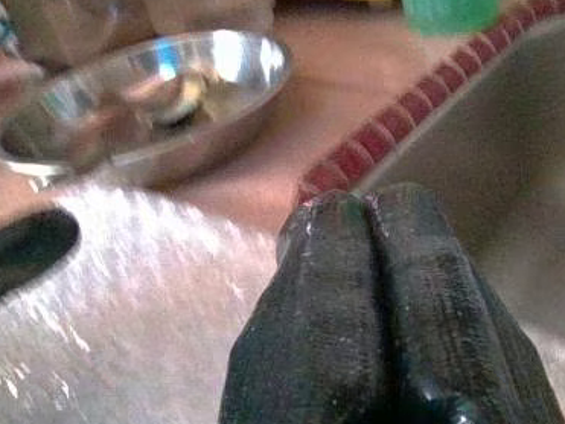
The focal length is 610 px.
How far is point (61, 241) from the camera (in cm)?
15.5
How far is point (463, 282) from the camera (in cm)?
6.9
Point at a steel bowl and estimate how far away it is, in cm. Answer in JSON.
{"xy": [89, 122], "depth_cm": 38.0}
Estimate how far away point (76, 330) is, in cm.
19.4
